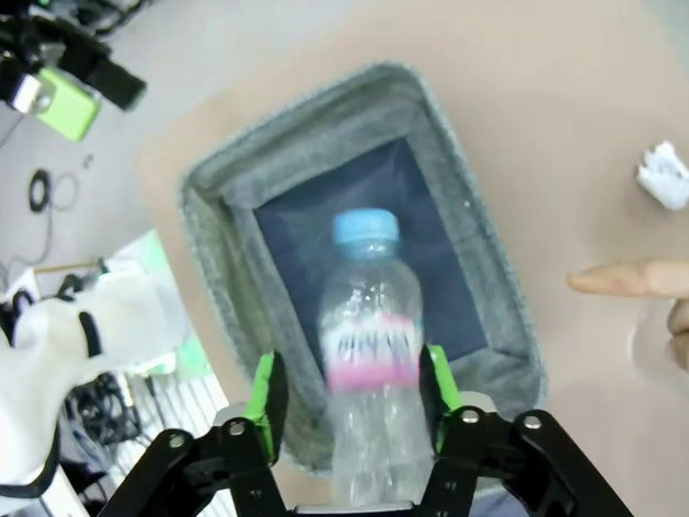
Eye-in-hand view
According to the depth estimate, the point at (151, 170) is 42.3 cm from the camera.
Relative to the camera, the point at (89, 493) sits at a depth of 63.6 cm.
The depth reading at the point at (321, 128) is 34.5 cm.
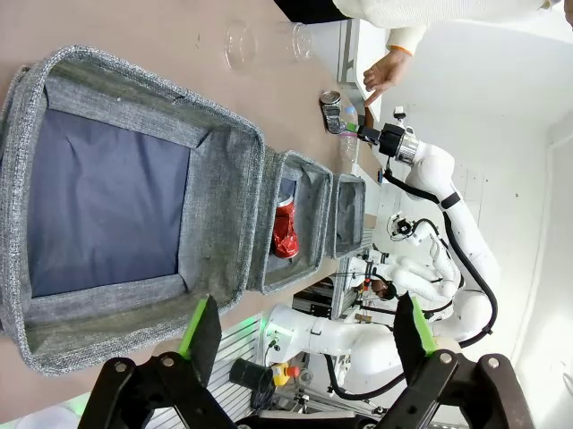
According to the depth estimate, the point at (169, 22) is 31.2 cm from the camera.
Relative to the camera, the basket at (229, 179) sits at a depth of 40.1 cm.
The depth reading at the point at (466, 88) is 291.3 cm.
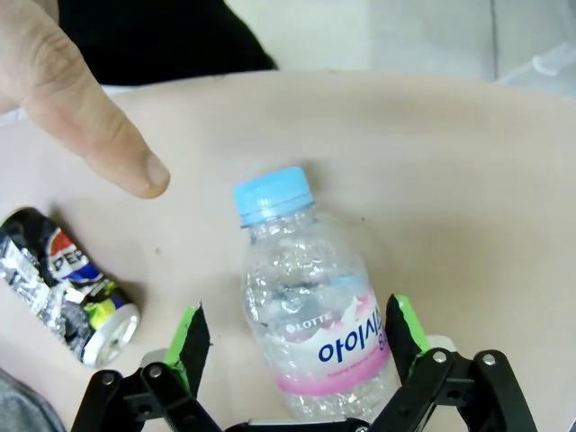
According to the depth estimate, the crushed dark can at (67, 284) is 16.8 cm from the camera.
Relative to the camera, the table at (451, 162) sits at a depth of 14.1 cm.
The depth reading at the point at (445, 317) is 15.2 cm.
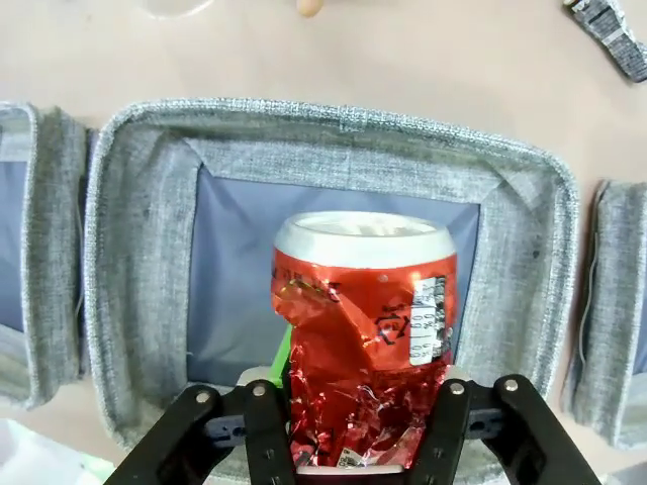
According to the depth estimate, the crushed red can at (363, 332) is 10.0 cm from the camera.
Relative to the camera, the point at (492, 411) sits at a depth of 9.6 cm.
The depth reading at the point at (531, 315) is 21.8 cm.
